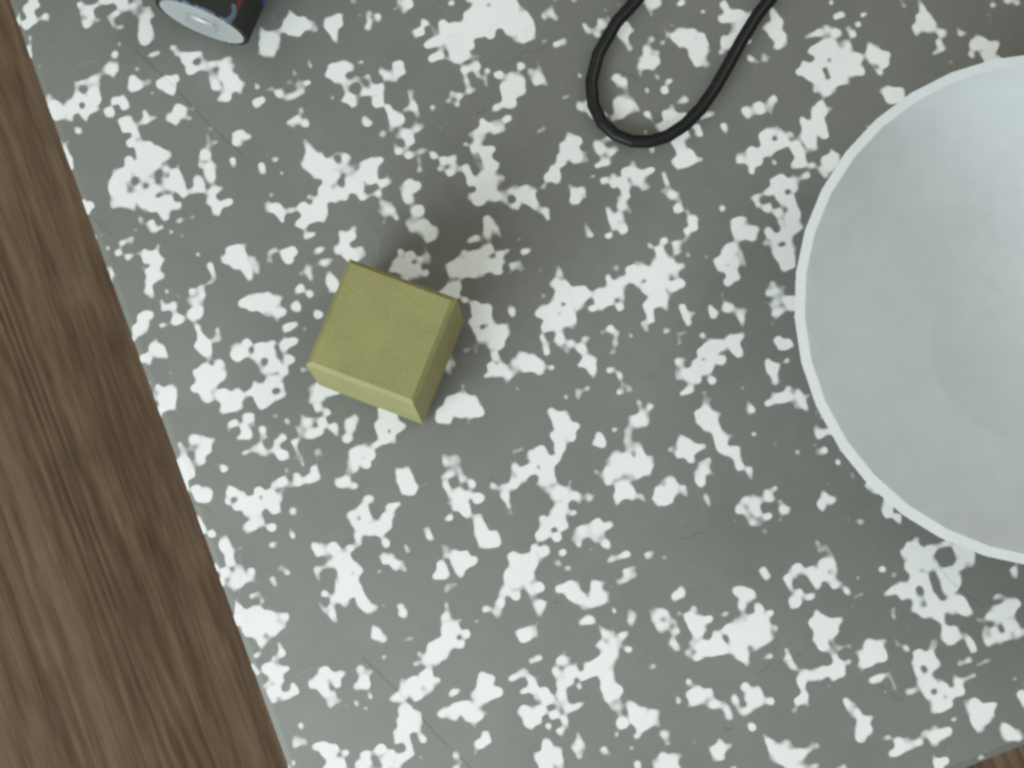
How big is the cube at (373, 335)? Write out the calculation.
True size ≈ 4.2 cm
Edge pixels: (326, 317), (445, 364)
Apparent size = sqrt((445 - 326)^2 + (364 - 317)^2) = 128 px
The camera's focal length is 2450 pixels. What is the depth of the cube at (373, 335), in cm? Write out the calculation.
Depth = focal length * true size / apparent size = 2450 * 4.2 / 128 = 80.4 cm
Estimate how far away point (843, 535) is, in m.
0.775
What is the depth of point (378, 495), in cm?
78.4
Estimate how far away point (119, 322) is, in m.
1.681
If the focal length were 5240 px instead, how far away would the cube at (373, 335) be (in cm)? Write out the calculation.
Depth = focal length * true size / apparent size = 5240 * 4.2 / 128 = 171.9 cm
